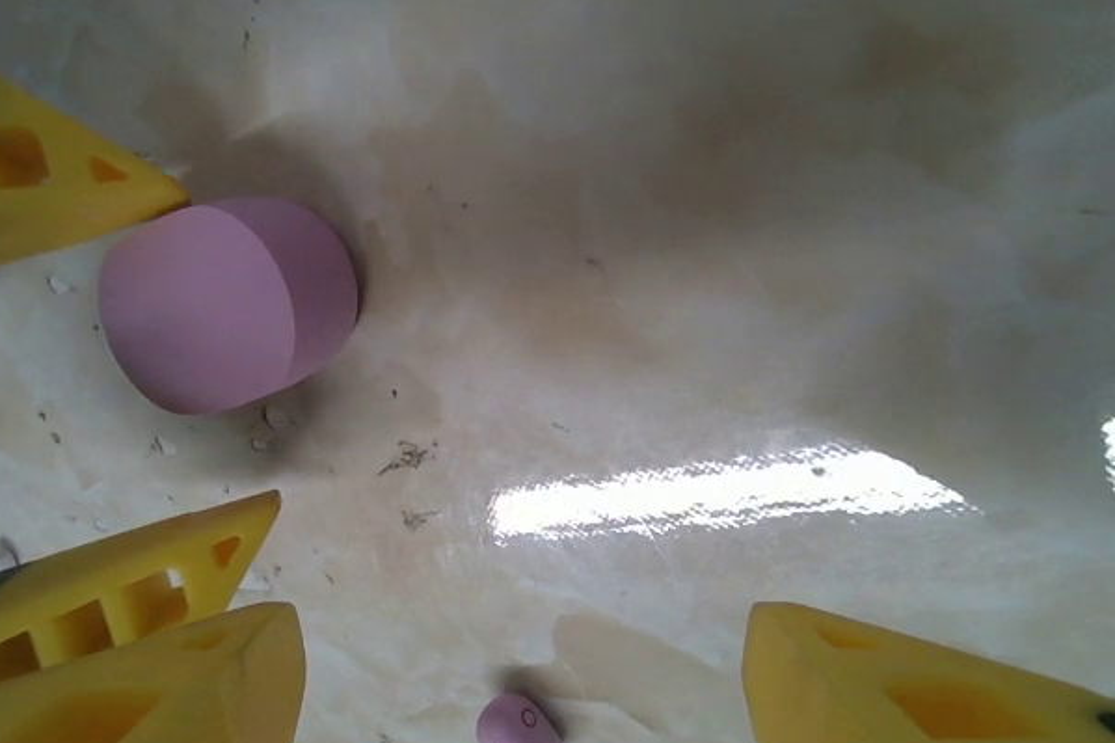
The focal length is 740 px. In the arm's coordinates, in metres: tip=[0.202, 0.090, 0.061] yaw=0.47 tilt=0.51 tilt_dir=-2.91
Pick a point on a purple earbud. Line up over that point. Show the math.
Purple earbud: at (520, 738)
Where the gripper would land: (655, 468)
Error right in the picture: about -0.023 m
Error up in the picture: about -0.068 m
Picture right, in the arm's axes = (cos(yaw), sin(yaw)) = (cos(0.47), sin(0.47)) = (0.892, 0.453)
Picture up, in the arm's axes = (-sin(yaw), cos(yaw)) = (-0.453, 0.892)
Move = error right * picture right + error up * picture up = -0.023 * (0.892, 0.453) + (-0.068) * (-0.453, 0.892) = (0.010, -0.071) m
Target = tip + move = (0.202, 0.090) + (0.010, -0.071) = (0.212, 0.019) m
Length of the move = sqrt(0.010^2 + (-0.071)^2) = 0.072 m
Lined up already (within 0.02 m)? 0.072 >= 0.02, so no
